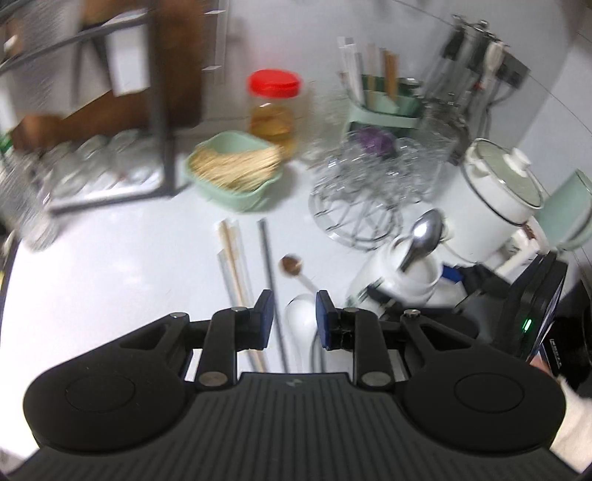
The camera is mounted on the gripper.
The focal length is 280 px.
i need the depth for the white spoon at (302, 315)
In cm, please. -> Roughly 34.2 centimetres.
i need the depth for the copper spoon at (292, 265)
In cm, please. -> Roughly 39.4 centimetres.
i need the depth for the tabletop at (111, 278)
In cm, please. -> Roughly 33.0 centimetres.
